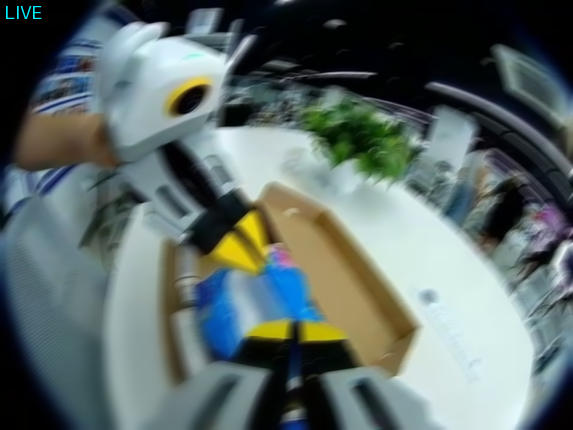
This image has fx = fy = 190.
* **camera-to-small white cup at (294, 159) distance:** 68 cm
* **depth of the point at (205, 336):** 12 cm
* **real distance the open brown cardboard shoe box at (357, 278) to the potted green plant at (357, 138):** 39 cm
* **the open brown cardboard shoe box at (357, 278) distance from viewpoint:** 31 cm
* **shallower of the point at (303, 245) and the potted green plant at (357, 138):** the point at (303, 245)
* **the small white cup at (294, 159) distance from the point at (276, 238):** 50 cm
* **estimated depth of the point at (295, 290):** 14 cm
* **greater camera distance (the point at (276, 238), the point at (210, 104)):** the point at (276, 238)
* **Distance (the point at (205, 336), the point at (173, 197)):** 11 cm
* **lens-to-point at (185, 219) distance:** 11 cm
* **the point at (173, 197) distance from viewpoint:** 10 cm
